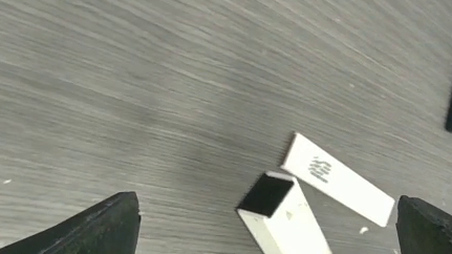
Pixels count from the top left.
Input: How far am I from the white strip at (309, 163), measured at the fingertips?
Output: 19.5 centimeters
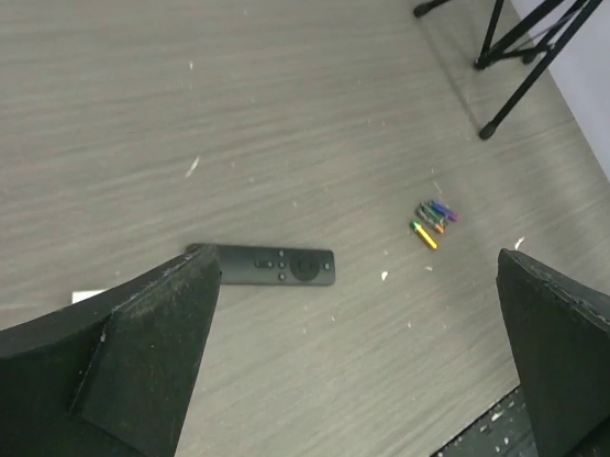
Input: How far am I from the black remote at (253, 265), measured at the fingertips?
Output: 34.7 centimeters
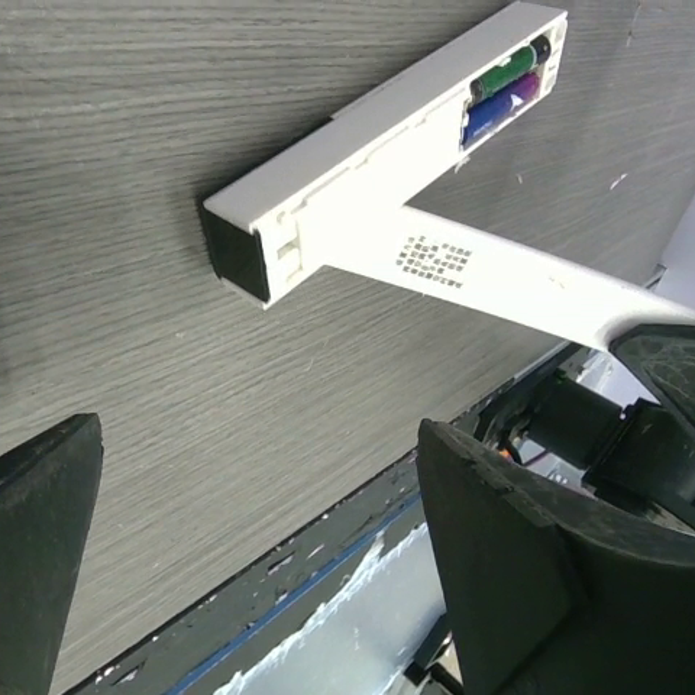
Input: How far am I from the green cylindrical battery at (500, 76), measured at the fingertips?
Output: 14.3 centimeters
